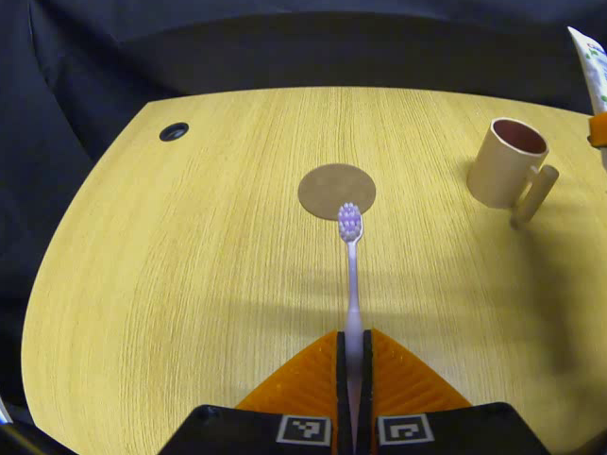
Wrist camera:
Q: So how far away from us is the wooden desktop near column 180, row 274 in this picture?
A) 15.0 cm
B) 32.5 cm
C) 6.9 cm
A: B) 32.5 cm
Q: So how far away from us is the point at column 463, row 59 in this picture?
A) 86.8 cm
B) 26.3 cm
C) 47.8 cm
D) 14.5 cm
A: C) 47.8 cm
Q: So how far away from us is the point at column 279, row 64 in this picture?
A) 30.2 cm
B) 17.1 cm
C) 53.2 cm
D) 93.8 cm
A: C) 53.2 cm
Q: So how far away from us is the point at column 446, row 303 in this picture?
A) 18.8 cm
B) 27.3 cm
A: B) 27.3 cm
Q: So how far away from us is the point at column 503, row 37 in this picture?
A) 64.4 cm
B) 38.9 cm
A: B) 38.9 cm
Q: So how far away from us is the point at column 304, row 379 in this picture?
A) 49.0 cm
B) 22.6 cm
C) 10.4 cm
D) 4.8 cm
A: C) 10.4 cm
